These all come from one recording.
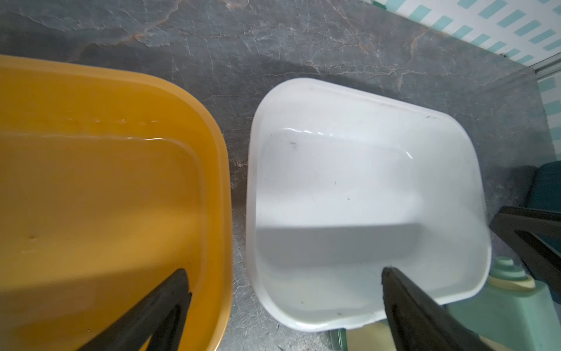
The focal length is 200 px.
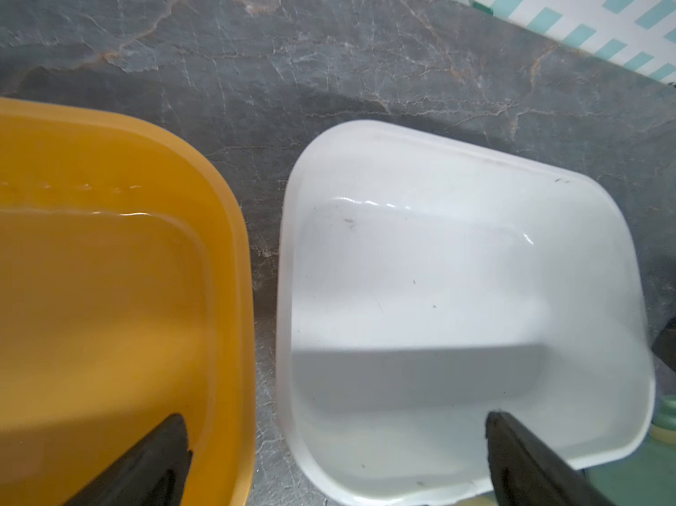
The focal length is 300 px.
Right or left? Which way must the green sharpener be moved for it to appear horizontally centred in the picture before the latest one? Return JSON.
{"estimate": "left"}

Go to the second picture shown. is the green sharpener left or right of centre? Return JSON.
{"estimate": "right"}

